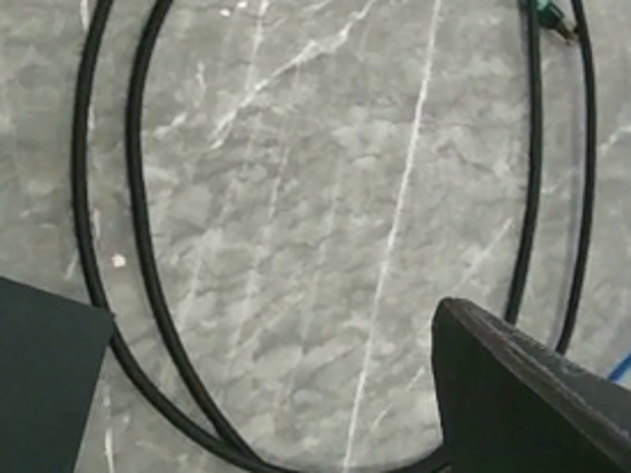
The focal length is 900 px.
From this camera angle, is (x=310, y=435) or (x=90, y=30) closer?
(x=90, y=30)

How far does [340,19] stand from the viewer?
0.434m

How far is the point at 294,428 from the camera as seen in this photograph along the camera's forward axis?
15.74 inches

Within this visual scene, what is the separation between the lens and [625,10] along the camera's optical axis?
1.983 feet

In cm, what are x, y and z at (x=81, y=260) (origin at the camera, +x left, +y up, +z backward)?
(8.9, -0.9, -33.5)

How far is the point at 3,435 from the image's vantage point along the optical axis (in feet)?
0.940

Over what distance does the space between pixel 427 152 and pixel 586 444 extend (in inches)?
15.11

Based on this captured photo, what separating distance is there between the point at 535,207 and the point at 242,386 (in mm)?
220

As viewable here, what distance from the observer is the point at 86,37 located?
342 mm

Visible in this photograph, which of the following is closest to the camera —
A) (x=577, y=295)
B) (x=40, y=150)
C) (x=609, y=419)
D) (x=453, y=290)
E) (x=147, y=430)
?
(x=609, y=419)

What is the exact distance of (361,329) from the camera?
430mm

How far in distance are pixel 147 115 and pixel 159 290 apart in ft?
0.233

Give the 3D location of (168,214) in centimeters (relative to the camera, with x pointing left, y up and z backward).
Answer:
(6.0, 0.9, -36.3)

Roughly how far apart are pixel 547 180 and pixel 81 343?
12.57 inches

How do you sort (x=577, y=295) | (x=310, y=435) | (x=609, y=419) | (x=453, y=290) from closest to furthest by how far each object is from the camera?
(x=609, y=419)
(x=310, y=435)
(x=453, y=290)
(x=577, y=295)

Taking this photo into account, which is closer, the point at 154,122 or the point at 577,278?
the point at 154,122

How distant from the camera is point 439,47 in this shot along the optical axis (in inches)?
18.92

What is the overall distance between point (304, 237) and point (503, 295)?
14.4 centimetres

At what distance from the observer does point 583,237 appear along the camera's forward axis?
541 mm

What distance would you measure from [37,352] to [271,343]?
0.405 ft

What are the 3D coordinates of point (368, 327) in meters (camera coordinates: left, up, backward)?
(-0.024, -0.043, -0.433)

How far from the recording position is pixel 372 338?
1.428 feet

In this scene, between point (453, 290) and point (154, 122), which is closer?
point (154, 122)
